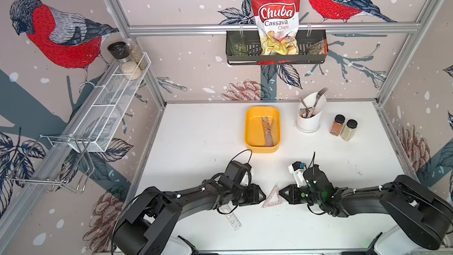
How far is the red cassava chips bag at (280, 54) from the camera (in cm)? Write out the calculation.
Edges: (262, 55), (297, 54)
Real span: about 13.8 cm
Span in pixels = sqrt((297 - 262)^2 + (55 - 54)^2) = 35 px
Focal length: about 230 px
Depth = focal length * real span / span in pixels = 230 * 13.8 / 35 = 90.7 cm
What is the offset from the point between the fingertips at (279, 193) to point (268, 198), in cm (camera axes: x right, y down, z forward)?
-4.4, 2.1, 0.8
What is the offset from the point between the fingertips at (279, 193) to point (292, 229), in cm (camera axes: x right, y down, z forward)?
4.1, 11.2, -6.2
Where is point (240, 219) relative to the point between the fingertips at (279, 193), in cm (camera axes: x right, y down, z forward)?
-14.9, 8.1, -4.4
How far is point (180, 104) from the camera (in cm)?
126.1
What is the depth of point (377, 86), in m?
1.230
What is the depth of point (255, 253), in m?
0.780
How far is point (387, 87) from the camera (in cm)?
119.0
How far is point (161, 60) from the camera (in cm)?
109.3
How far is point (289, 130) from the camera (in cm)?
109.7
